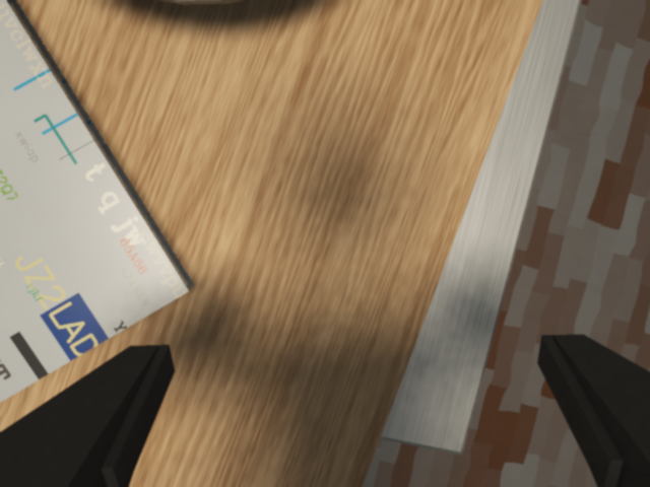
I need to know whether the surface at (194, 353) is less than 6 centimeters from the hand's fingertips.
no
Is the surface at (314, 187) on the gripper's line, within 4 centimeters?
yes
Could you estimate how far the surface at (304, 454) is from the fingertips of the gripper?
Around 139 millimeters, I'd say.
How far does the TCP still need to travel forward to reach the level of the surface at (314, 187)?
About 121 millimeters along the axis.
